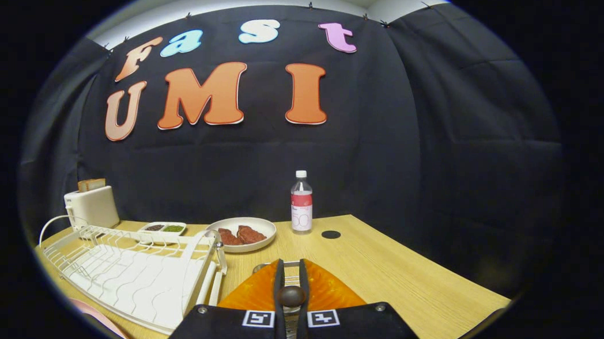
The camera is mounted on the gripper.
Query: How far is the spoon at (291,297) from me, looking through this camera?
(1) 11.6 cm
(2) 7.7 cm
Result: 2
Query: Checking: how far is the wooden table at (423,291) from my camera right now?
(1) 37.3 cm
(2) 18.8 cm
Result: 2
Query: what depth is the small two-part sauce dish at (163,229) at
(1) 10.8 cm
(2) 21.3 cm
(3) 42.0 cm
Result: 3
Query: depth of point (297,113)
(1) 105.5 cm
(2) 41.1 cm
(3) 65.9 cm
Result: 3
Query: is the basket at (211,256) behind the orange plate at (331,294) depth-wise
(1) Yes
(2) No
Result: 1
